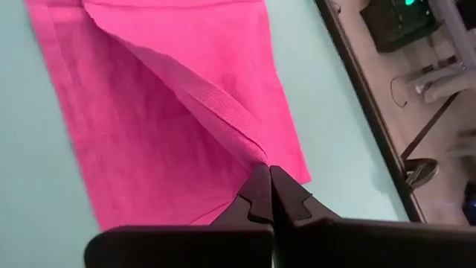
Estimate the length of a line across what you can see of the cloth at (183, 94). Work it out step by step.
Physical size: about 22.9 cm
Endpoints: (66, 125), (275, 70)
Apparent size = sqrt((275 - 66)^2 + (125 - 70)^2) = 216 px
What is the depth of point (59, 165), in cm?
17.0
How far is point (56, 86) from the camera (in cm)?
17.9
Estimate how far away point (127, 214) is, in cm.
18.2
